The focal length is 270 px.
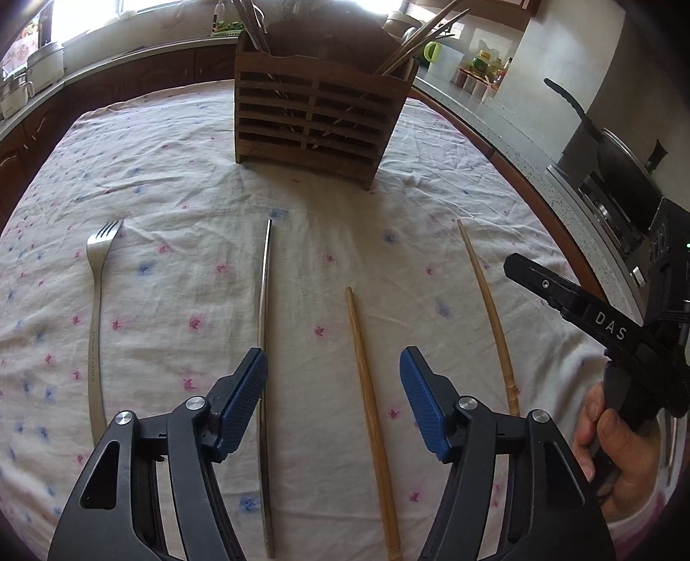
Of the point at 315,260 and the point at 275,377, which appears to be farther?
the point at 315,260

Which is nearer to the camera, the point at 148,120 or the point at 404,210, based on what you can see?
the point at 404,210

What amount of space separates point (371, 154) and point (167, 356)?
0.731 ft

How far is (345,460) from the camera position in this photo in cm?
11.9

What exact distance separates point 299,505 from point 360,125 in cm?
27.0

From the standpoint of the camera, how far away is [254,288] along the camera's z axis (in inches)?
6.44

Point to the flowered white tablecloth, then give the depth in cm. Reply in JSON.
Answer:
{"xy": [173, 181], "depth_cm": 20.2}

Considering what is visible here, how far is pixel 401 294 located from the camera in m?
0.187

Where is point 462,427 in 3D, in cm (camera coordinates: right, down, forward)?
(4.0, 4.5, 6.6)

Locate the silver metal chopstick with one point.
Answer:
(264, 345)

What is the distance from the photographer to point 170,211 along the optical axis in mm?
182

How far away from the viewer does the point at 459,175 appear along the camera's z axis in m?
0.325

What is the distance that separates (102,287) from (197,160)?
0.157 metres

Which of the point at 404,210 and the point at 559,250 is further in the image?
the point at 559,250

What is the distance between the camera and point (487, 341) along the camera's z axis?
0.179 metres

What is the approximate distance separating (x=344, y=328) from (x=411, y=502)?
11.7 cm

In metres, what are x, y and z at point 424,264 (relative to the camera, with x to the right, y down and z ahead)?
(0.076, -0.016, 0.209)

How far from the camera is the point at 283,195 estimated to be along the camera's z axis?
218 mm

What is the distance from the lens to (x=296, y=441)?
4.72 inches
